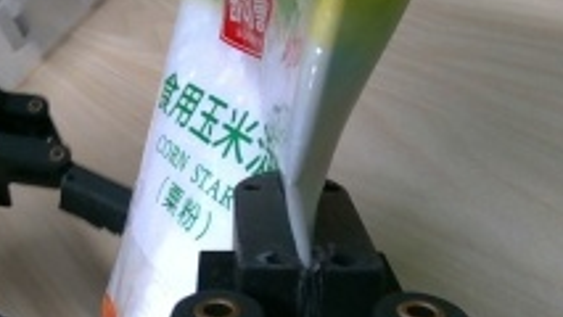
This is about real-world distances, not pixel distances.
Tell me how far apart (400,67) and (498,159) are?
2.56 inches

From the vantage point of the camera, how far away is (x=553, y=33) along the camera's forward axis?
0.24 m

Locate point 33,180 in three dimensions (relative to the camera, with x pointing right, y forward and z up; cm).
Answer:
(-8.9, 19.9, -0.8)

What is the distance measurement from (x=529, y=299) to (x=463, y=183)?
0.05m

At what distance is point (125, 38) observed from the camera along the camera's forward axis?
0.36 metres

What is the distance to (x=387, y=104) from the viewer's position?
249 millimetres

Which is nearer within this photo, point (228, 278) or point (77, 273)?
point (228, 278)

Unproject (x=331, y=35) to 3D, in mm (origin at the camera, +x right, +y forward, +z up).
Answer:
(7, 80, 17)

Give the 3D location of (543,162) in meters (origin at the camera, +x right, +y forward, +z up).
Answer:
(0.090, 0.207, -0.002)

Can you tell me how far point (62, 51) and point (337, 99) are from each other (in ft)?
1.14

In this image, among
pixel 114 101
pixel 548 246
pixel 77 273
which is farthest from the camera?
pixel 114 101

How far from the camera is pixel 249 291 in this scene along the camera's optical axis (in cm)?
7.7

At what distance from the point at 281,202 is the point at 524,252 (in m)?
0.13

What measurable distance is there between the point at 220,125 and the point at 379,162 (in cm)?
11.0

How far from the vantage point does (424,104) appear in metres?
0.24

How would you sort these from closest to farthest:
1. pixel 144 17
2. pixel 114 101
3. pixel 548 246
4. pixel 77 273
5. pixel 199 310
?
pixel 199 310, pixel 548 246, pixel 77 273, pixel 114 101, pixel 144 17

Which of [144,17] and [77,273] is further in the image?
[144,17]

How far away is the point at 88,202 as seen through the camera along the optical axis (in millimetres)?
196

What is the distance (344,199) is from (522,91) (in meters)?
0.16

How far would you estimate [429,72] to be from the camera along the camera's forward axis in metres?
0.25

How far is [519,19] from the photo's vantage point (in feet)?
0.82

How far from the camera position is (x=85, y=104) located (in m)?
0.34
